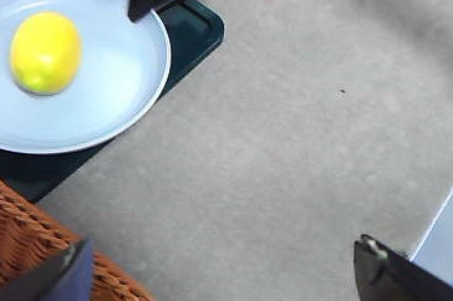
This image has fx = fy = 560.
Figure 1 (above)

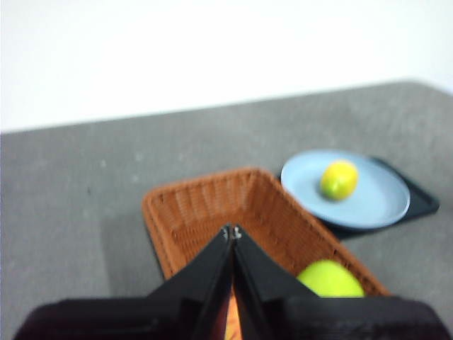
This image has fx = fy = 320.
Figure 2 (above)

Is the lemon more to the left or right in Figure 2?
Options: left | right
right
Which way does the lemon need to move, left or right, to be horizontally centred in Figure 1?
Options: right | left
right
